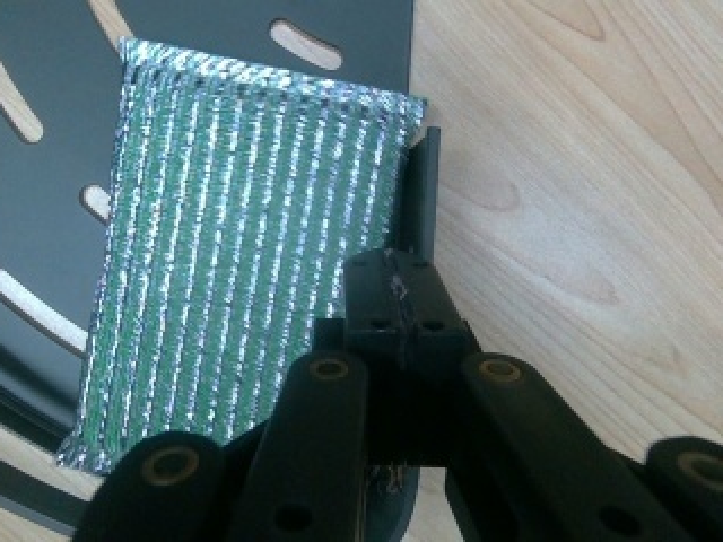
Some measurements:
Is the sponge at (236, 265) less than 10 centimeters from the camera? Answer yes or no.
No.
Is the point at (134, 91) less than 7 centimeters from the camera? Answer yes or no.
No.
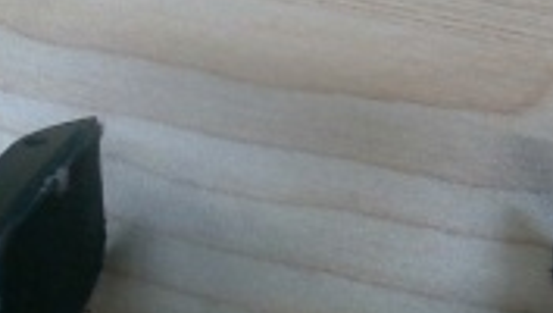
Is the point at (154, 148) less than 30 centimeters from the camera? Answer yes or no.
Yes.
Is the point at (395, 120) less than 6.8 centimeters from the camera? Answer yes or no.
No.
